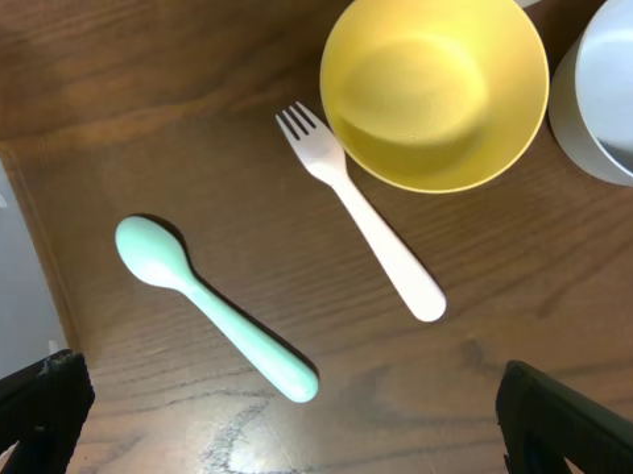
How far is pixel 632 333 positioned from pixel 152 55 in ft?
1.140

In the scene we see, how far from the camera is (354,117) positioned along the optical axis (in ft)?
0.876

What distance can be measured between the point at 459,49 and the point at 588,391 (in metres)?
0.226

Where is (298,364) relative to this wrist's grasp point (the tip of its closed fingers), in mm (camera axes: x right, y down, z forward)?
(-5, 43, 168)

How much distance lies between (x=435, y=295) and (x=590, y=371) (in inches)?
4.28

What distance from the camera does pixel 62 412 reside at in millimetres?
83

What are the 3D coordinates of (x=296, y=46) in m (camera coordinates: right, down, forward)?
(-0.013, -0.120, 0.269)

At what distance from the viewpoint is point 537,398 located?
0.082m

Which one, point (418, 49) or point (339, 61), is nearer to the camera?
point (339, 61)

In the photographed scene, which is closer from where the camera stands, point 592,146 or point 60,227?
point 592,146

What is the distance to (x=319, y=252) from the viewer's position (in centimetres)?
26.7

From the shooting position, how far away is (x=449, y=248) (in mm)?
272

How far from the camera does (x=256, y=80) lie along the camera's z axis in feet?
0.875

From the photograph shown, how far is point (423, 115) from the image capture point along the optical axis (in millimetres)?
271

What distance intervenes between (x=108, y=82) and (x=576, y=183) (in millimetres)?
302

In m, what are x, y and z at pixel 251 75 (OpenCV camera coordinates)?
(-0.042, -0.102, 0.267)

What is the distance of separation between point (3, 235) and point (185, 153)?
0.112 metres

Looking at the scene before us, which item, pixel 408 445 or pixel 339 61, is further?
pixel 408 445

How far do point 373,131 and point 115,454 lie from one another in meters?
0.258

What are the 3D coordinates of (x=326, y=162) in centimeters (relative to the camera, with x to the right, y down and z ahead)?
(0.5, -4.5, 25.9)

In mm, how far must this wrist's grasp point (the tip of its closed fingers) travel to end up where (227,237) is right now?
179

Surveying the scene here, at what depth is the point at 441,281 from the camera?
0.271m

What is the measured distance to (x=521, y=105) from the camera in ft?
0.797

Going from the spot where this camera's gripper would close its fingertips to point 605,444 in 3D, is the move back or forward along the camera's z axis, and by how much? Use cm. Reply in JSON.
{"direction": "back", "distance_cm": 3.0}

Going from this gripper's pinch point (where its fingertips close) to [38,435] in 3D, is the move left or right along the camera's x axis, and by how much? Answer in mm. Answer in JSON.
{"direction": "left", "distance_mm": 45}
